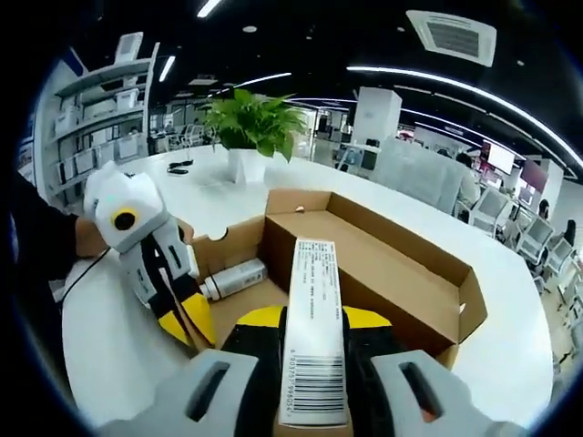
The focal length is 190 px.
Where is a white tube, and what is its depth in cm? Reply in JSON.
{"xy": [233, 278], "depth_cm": 24.4}
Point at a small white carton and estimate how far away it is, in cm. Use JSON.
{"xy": [313, 320], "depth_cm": 8.5}
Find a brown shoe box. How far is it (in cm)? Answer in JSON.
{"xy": [393, 256], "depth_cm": 26.6}
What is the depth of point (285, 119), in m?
0.553
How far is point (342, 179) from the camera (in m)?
0.830
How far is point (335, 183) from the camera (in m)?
0.768
